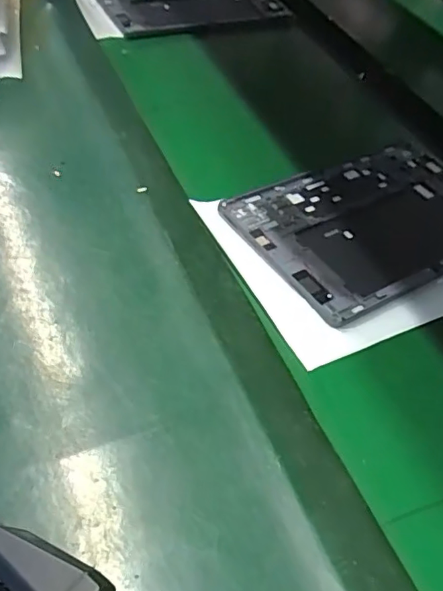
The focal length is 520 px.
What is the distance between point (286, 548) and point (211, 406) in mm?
103

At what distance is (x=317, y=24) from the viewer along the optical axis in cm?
83.3

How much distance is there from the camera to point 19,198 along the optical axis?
48.7cm

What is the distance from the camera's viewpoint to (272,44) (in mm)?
806

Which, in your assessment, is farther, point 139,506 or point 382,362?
point 382,362

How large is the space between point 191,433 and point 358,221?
28.6 centimetres

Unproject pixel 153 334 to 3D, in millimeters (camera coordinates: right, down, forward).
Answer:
(-52, 32, 388)

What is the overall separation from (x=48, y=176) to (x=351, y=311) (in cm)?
30.8

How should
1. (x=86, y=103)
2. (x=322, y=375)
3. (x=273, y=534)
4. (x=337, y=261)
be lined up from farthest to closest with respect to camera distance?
(x=86, y=103)
(x=337, y=261)
(x=322, y=375)
(x=273, y=534)

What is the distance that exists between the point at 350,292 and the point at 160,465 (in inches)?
8.70

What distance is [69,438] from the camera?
0.325 metres

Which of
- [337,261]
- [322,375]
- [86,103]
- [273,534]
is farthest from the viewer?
[86,103]

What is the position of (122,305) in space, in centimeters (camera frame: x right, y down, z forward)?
(-7.9, 1.1, 40.8)

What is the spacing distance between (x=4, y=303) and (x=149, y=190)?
0.582 ft

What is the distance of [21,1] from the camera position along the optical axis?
0.745 metres

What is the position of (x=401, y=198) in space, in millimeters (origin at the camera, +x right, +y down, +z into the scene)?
(176, -90, 557)

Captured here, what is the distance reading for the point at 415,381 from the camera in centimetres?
40.3

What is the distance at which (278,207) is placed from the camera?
51.7cm

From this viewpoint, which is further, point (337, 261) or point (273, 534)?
point (337, 261)

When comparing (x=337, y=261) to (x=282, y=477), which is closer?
(x=282, y=477)

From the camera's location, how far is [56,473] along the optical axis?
1.001ft

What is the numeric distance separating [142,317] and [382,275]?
211 millimetres

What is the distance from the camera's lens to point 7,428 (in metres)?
0.324
